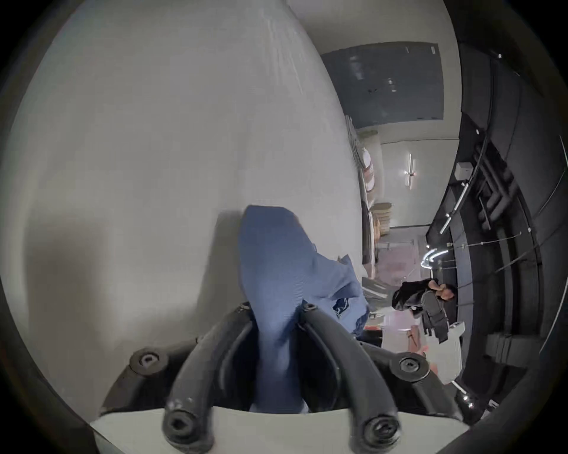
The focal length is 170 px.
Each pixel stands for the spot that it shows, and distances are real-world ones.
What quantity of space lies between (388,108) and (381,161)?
1.103m

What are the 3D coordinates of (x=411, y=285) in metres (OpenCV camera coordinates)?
(1.378, 0.636, 1.410)

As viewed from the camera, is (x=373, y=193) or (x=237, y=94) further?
(x=373, y=193)

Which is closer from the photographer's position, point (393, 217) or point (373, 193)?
point (373, 193)

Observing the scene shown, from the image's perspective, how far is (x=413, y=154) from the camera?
257.0 cm

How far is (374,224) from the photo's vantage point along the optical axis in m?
4.565

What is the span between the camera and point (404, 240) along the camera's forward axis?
5572 mm

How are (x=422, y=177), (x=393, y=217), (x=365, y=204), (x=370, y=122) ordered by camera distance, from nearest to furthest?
(x=365, y=204), (x=370, y=122), (x=422, y=177), (x=393, y=217)

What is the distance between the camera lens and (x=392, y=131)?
2348 millimetres

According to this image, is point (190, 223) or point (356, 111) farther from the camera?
point (356, 111)

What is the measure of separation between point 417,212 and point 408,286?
3.957 metres

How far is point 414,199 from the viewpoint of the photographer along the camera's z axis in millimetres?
3702

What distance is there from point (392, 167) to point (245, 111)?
397.2 centimetres

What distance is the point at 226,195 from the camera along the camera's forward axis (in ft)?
0.389

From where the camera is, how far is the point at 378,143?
2.513 metres

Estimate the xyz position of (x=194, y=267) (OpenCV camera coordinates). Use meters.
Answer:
(-0.056, 0.026, 0.093)

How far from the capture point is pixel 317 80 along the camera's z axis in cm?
44.5

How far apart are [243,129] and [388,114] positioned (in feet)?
10.690

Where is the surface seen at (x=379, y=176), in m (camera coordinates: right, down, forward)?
(2.070, -1.082, 3.168)

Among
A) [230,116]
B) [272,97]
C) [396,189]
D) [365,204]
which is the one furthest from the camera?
[396,189]

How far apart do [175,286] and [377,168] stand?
3691 millimetres

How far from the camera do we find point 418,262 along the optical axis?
16.316 ft

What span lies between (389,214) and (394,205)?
36.6 centimetres
